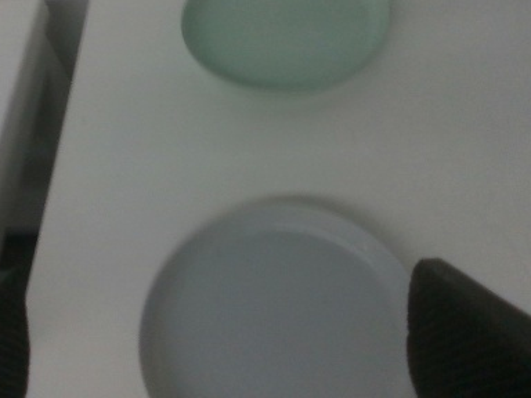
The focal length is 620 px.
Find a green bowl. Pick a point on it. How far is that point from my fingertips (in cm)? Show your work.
Where the fingertips would meet: pixel (225, 302), depth ≈ 11.9 cm
Green bowl: pixel (286, 11), depth ≈ 56.4 cm
Ahead = object depth - fingertip depth = 56.4 - 11.9 = 44.5 cm
Right of the fingertips ≈ 6.9 cm
Down from the fingertips ≈ -15.6 cm
Distance = sqrt(ahead^2 + right^2 + down^2) = sqrt(44.5^2 + 6.9^2 + (-15.6)^2) = 47.7 cm
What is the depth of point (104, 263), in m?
0.47
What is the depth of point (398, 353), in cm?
39.4
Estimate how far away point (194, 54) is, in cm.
54.1
